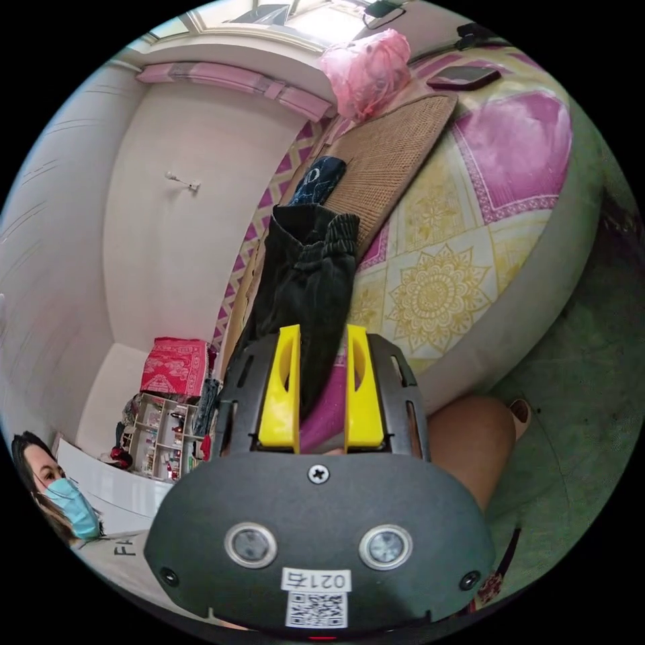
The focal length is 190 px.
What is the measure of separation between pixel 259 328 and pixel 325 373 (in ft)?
1.485

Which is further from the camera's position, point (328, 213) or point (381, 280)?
point (328, 213)

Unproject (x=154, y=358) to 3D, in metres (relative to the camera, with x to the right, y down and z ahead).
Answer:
(-3.374, 0.521, 2.923)

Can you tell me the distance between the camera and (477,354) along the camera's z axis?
186 mm

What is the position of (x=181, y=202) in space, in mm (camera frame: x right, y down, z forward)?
(-2014, -1830, 1891)

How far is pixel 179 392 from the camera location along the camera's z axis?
9.193 ft

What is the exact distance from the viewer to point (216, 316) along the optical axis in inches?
128.95

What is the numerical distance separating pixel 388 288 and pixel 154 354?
4456 mm

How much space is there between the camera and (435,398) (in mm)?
231

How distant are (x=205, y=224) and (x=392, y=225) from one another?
117.92 inches

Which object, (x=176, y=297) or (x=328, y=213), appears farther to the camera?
(x=176, y=297)

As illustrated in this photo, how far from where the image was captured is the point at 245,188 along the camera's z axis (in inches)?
80.29

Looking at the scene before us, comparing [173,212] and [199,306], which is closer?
[173,212]

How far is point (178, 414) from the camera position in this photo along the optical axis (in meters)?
2.847

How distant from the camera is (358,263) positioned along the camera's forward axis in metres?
0.339

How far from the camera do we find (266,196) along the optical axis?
2137 mm

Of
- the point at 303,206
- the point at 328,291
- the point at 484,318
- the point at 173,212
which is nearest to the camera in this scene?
the point at 484,318

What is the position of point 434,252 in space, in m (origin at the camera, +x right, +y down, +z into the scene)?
(0.147, -0.105, 0.218)

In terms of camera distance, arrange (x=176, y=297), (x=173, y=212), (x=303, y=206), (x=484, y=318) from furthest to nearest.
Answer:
(x=176, y=297) → (x=173, y=212) → (x=303, y=206) → (x=484, y=318)

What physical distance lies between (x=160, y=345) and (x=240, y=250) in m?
2.668

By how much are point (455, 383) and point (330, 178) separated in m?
0.590

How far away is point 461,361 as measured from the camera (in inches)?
7.61

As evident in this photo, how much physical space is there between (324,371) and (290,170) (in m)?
2.740
